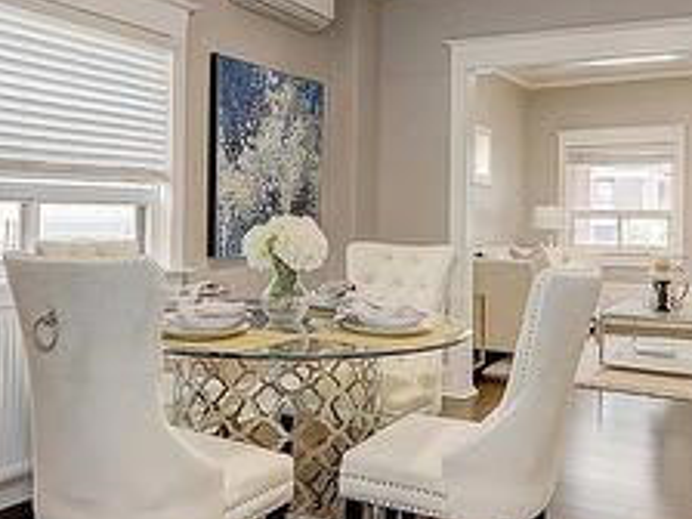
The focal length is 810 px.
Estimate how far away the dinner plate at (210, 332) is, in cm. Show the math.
Endpoints: (161, 333), (247, 331)
True span ~ 25.1 cm
Span in pixels = sqrt((247 - 161)**2 + (333 - 331)**2) = 86 px
Distance = focal length * true span / span in pixels = 810 * 25.1 / 86 = 236.4 cm
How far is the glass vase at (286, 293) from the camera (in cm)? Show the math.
Endpoints: (284, 262), (284, 331)
True span ~ 23.3 cm
Span in pixels = 331 - 262 = 69 px
Distance = focal length * true span / span in pixels = 810 * 23.3 / 69 = 273.5 cm
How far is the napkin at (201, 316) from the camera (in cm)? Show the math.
Endpoints: (163, 318), (248, 318)
True span ~ 25.7 cm
Span in pixels = 248 - 163 = 85 px
Distance = focal length * true span / span in pixels = 810 * 25.7 / 85 = 244.9 cm
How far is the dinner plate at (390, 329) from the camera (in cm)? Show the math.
Endpoints: (343, 329), (431, 331)
True span ~ 26.9 cm
Span in pixels = sqrt((431 - 343)**2 + (331 - 329)**2) = 88 px
Distance = focal length * true span / span in pixels = 810 * 26.9 / 88 = 247.6 cm
